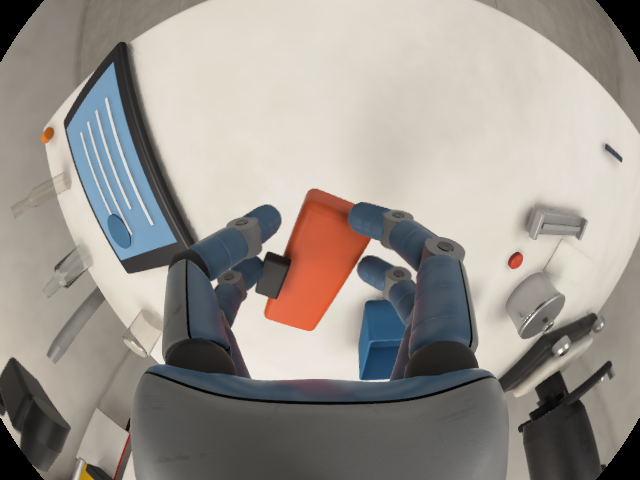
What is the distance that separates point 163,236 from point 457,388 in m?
0.462

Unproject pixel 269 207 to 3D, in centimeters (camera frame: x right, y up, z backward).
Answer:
(-2.8, 1.8, -11.9)

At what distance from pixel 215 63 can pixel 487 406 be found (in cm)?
39.1

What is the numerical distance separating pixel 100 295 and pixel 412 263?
1.298m

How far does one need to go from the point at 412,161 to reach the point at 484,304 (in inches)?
16.04

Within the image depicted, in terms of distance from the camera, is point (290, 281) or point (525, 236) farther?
point (525, 236)

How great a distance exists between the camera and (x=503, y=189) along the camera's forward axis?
0.281 meters

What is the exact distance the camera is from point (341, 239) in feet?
0.458

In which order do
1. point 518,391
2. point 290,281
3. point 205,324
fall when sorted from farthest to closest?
point 518,391, point 290,281, point 205,324

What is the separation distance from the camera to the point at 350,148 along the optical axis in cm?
28.2

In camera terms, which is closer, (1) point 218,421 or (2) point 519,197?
(1) point 218,421

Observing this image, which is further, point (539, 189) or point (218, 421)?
point (539, 189)

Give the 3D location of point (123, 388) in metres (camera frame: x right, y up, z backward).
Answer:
(-1.822, -1.377, -1.113)

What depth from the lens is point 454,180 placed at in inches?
11.33

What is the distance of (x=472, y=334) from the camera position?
4.2cm

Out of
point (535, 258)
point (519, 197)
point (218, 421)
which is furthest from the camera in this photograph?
point (535, 258)

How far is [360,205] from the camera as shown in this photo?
0.117 metres

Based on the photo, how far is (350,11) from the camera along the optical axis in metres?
0.177

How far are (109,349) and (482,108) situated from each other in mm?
2801

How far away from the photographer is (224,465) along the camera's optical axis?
0.054 ft

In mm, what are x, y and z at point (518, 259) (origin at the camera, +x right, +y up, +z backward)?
(419, -41, -331)

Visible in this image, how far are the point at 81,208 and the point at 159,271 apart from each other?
0.355 m

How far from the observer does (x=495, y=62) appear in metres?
0.177
